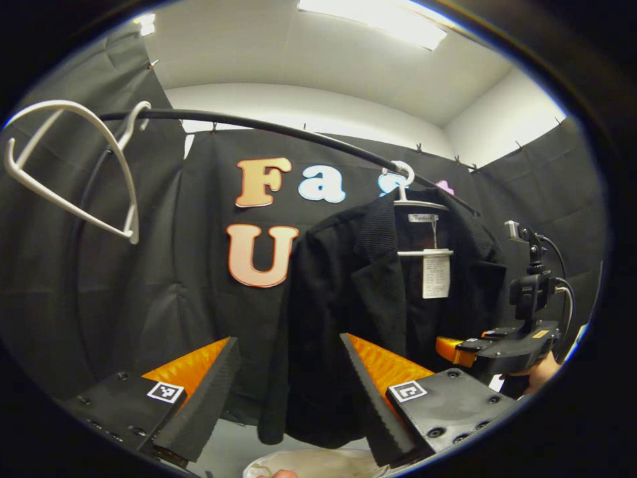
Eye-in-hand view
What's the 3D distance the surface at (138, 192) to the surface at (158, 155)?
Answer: ~26.9 centimeters
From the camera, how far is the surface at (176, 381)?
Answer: Roughly 6.2 centimeters.
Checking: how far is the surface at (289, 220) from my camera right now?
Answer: I'd say 96.5 centimeters.
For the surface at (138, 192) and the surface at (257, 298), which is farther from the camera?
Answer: Looks like the surface at (257, 298).
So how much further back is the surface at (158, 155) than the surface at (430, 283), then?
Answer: Roughly 40.3 centimeters.
